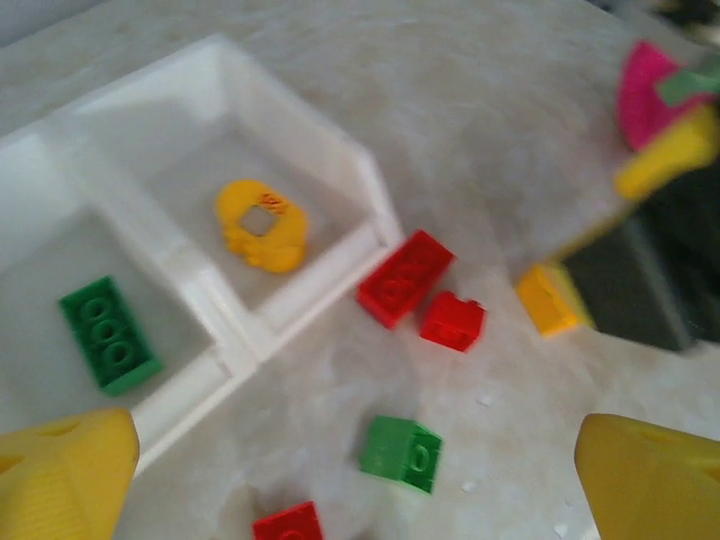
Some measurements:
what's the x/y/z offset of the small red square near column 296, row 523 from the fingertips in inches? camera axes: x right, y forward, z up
-1.1, 4.9, -3.6

